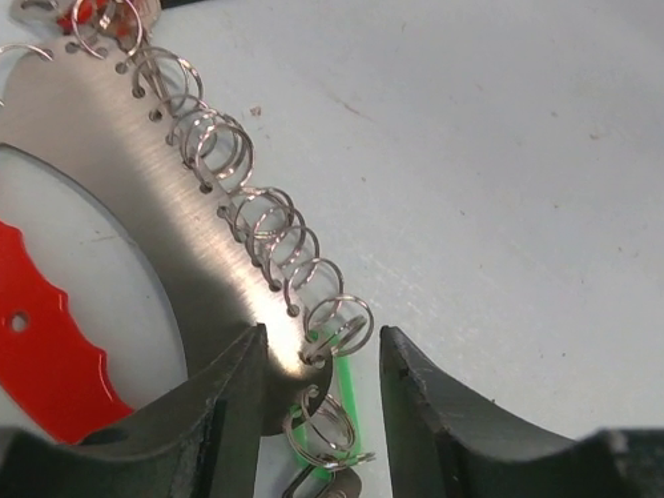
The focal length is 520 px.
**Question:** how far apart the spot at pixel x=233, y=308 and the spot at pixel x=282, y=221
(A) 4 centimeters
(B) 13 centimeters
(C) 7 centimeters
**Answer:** A

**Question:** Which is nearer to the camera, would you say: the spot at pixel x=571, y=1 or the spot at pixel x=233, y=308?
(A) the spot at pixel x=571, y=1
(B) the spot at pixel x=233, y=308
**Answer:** B

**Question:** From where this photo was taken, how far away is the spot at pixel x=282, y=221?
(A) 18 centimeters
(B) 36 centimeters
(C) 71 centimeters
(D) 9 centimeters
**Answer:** A

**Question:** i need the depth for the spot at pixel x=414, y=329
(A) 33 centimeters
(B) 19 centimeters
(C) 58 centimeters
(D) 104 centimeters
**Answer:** B

